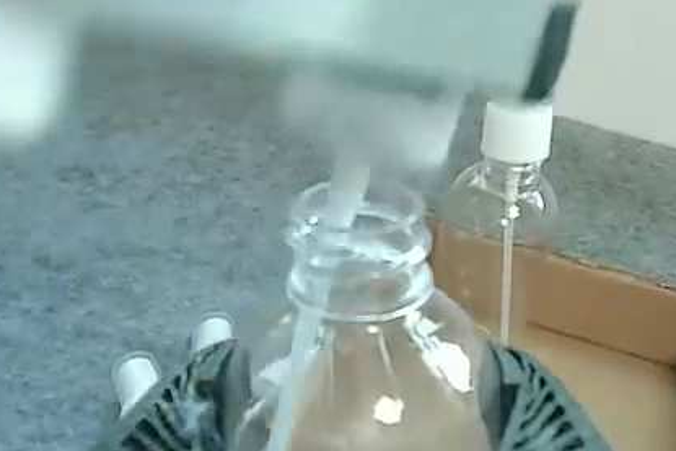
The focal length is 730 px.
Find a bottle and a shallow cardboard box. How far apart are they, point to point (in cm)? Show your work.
Bottle: pixel (502, 204), depth ≈ 25.1 cm
Shallow cardboard box: pixel (665, 362), depth ≈ 31.6 cm
Difference across the image ≈ 10.4 cm
Depth difference = 31.6 - 25.1 = 6.5 cm
Distance = sqrt(difference across the image^2 + depth difference^2) = sqrt(10.4^2 + 6.5^2) = 12.3 cm
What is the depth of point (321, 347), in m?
0.096
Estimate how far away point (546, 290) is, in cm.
32.0
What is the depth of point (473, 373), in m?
0.104
